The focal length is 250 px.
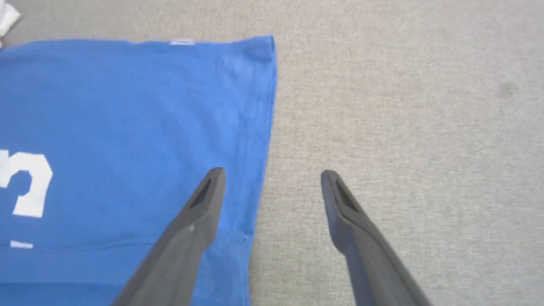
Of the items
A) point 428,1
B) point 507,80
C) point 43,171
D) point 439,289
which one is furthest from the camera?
point 428,1

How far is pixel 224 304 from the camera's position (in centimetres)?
16.8

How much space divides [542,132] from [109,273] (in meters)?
0.366

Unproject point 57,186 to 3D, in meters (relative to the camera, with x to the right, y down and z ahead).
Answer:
(-0.174, 0.027, 0.194)

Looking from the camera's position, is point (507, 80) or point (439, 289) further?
point (507, 80)

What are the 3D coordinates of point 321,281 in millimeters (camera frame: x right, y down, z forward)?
(34, 88, 172)

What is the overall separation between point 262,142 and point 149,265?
14.8 cm

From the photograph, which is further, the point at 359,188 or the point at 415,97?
the point at 415,97

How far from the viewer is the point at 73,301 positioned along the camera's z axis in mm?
174

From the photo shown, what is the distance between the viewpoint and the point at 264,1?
0.260m

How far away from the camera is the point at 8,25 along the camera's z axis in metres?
0.260

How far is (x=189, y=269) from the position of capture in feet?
0.218

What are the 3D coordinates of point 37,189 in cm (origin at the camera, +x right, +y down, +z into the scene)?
(-19.2, 3.0, 19.3)

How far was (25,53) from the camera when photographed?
0.242 meters

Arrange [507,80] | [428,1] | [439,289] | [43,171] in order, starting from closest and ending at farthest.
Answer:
[439,289] < [43,171] < [507,80] < [428,1]

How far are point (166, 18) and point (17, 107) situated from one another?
166 mm

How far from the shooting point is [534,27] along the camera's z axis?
0.252 metres

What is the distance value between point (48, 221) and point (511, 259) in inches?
13.80

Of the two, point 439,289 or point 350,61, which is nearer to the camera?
point 439,289

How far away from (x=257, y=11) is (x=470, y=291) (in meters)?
0.297

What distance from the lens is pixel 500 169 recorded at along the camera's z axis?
198 mm

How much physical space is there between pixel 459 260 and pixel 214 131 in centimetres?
20.5

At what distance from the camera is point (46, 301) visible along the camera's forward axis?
0.574 ft
